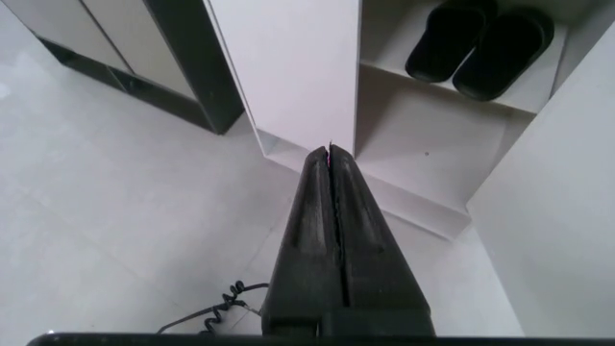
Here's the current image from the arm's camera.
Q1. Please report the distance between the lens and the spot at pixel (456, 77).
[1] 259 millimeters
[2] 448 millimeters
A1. [2] 448 millimeters

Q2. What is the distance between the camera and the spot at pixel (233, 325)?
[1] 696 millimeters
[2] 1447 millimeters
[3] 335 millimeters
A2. [1] 696 millimeters

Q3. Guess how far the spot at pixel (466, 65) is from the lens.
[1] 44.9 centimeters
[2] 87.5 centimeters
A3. [1] 44.9 centimeters

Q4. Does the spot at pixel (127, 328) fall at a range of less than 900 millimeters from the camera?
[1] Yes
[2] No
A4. [1] Yes

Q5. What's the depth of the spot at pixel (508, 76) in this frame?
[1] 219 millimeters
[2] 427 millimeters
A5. [2] 427 millimeters

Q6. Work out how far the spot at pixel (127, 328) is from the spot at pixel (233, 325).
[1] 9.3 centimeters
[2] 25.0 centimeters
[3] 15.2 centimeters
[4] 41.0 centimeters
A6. [2] 25.0 centimeters

